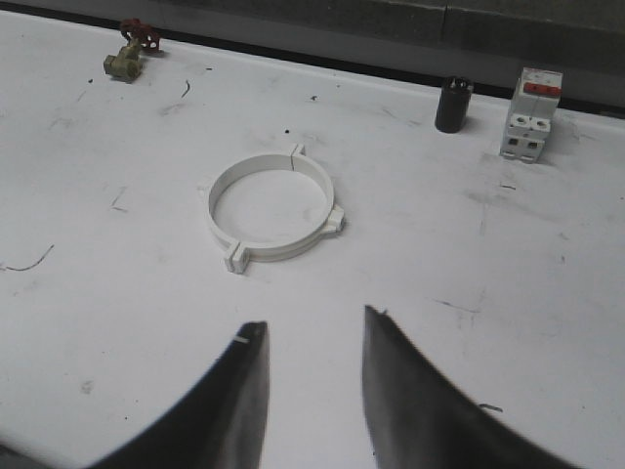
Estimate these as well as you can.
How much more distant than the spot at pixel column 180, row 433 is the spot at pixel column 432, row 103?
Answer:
47 cm
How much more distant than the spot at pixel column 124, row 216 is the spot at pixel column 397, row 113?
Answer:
7 cm
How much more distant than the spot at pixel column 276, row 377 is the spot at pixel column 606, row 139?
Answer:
14 cm
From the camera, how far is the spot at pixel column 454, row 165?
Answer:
48 cm
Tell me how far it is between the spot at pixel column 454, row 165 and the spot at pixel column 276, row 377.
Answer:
27 cm
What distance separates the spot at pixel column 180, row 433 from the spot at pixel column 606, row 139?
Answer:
54 cm
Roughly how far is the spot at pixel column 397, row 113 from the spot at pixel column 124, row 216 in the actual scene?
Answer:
31 cm
